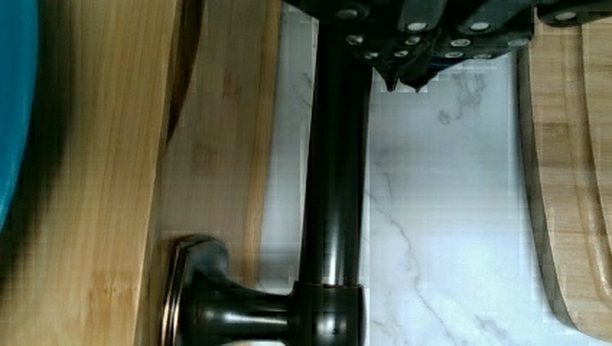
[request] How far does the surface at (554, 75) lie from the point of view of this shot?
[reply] 211 mm
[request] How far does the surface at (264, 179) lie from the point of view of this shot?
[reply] 231 mm
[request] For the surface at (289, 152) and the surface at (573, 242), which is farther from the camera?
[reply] The surface at (289, 152)
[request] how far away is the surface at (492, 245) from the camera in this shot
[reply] 212 mm
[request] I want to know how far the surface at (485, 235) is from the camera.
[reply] 213 mm
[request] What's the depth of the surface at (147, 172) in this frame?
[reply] 117 mm
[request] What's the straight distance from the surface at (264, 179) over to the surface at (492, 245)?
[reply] 116 mm
